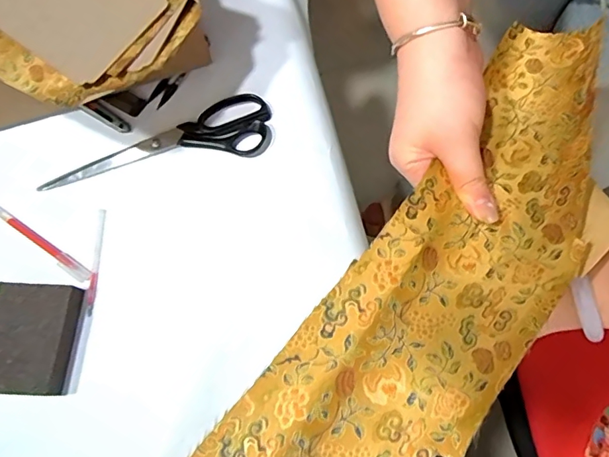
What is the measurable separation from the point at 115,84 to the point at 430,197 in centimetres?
29.2

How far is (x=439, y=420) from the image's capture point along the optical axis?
0.272m

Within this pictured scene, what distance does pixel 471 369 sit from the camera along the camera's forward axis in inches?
11.02

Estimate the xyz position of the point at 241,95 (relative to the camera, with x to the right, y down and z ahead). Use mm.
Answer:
(-68, -147, 537)

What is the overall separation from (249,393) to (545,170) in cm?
24.7

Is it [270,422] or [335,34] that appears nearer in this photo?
[270,422]

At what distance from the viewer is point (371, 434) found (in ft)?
0.922

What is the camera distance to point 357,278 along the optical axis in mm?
302

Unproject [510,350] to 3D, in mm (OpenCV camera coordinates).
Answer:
(122, 72, 275)

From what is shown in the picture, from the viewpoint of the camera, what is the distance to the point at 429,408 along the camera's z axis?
0.278 m

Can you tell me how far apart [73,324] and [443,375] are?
1.138 ft

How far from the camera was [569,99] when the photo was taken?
338 millimetres

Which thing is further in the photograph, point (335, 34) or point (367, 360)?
point (335, 34)

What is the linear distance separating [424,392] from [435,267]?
0.079 meters

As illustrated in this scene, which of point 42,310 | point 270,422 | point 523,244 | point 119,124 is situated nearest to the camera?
point 270,422

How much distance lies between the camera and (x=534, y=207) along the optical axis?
31.7 centimetres

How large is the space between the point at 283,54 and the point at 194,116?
130mm

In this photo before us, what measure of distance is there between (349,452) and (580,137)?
25.5 cm

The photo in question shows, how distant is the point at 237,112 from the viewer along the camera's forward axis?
1.749 feet

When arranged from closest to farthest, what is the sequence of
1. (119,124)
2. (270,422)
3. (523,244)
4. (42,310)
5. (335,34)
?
1. (270,422)
2. (523,244)
3. (42,310)
4. (119,124)
5. (335,34)

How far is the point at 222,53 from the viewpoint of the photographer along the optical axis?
1.837 feet

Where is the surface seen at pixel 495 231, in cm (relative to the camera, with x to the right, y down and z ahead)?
(13.2, 0.2, 32.1)

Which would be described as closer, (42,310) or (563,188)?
(563,188)
